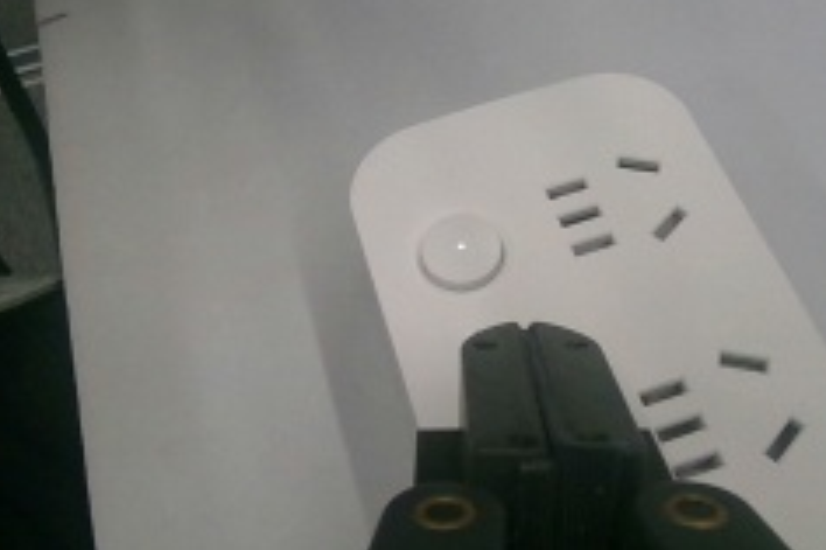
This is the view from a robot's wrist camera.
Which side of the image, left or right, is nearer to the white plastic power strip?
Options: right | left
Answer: right
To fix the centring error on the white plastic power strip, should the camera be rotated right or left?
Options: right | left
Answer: right
